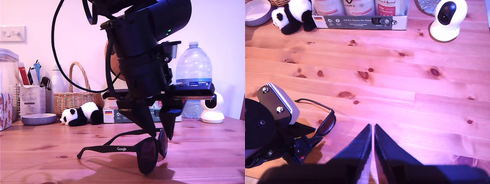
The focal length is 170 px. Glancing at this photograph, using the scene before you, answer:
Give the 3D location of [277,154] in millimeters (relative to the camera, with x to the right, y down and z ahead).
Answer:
(-145, 95, 273)

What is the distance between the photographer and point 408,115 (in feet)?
1.40

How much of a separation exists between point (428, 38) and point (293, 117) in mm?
457

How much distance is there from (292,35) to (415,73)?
44.1 cm

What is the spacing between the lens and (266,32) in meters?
0.62

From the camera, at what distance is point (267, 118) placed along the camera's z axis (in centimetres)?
21.5

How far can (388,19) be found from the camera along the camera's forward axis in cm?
53.6

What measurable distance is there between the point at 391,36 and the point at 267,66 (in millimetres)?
402

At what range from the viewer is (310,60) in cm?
54.2

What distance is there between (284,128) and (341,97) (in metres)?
0.20

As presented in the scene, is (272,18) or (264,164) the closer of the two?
(264,164)

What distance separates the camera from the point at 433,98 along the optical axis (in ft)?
1.45

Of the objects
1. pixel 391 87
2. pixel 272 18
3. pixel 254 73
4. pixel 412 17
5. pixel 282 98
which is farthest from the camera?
pixel 272 18

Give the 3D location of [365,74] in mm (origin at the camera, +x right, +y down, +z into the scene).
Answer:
(-12, -53, 498)

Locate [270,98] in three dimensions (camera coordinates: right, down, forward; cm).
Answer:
(-14.2, 0.8, 24.9)

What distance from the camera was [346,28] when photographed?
0.59m

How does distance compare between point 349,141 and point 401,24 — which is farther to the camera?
point 401,24

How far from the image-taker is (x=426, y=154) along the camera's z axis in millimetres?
381

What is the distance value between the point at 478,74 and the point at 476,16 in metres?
0.23

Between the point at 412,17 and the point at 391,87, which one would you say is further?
the point at 412,17

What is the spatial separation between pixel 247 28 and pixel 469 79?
0.77m

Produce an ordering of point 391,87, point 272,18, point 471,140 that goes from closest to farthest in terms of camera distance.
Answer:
1. point 471,140
2. point 391,87
3. point 272,18

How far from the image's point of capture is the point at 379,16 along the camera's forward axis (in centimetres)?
53.5
